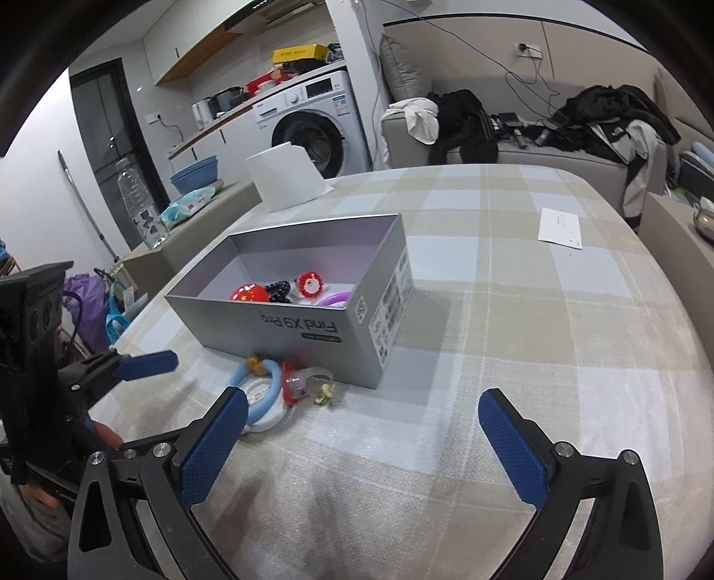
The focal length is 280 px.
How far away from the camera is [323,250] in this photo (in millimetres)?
223

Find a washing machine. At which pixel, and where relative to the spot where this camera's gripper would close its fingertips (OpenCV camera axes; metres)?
(313,125), offset (-0.269, -0.981, 1.033)

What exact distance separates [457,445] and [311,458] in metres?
0.077

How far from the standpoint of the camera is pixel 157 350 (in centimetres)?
24.5

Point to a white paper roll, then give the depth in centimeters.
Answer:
[286,183], 44.9 centimeters

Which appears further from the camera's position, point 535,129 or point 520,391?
point 535,129

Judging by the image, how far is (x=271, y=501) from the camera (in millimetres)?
115

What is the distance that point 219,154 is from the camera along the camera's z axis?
1540 mm

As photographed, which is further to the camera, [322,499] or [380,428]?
[380,428]

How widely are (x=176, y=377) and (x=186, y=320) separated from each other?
0.191 ft

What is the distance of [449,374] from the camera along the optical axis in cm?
15.3

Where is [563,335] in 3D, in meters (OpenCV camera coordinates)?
(0.131, 0.017, 0.147)

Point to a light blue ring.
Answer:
[263, 393]

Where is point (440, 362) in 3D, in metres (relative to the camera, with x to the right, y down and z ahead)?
(0.045, 0.032, 0.161)

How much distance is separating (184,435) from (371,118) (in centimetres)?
145.7

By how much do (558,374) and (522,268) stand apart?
0.349 feet

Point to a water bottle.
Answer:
[136, 201]

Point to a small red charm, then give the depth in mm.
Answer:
[309,283], 232 mm

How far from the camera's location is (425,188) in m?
0.388

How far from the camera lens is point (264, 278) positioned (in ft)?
0.903

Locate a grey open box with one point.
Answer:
(286,321)

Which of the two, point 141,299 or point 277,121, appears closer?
point 141,299

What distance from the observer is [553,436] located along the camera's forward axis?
10.6 centimetres
